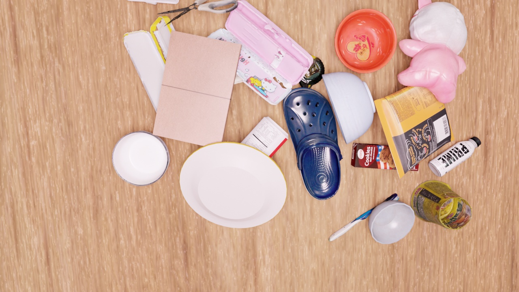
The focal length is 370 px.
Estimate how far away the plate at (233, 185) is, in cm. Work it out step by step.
Opposite edges: (179, 184), (286, 184)
Physical size ≈ 22.3 cm
Size in the image = 286 - 179 = 107 px
Distance from the camera = focal length · physical size / size in the image = 370 · 22.3 / 107 = 77.1 cm
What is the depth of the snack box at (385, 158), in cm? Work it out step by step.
Opposite edges: (351, 158), (418, 163)
Physical size ≈ 15.1 cm
Size in the image = √((418 - 351)² + (163 - 158)²) = 67 px
Distance from the camera = focal length · physical size / size in the image = 370 · 15.1 / 67 = 83.4 cm
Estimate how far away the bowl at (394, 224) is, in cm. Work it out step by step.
Opposite edges: (368, 221), (414, 221)
Physical size ≈ 10.3 cm
Size in the image = 414 - 368 = 46 px
Distance from the camera = focal length · physical size / size in the image = 370 · 10.3 / 46 = 82.8 cm
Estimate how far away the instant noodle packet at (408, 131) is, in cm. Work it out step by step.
Opposite edges: (403, 88), (426, 157)
Physical size ≈ 15.2 cm
Size in the image = √((426 - 403)² + (157 - 88)²) = 73 px
Distance from the camera = focal length · physical size / size in the image = 370 · 15.2 / 73 = 77.0 cm
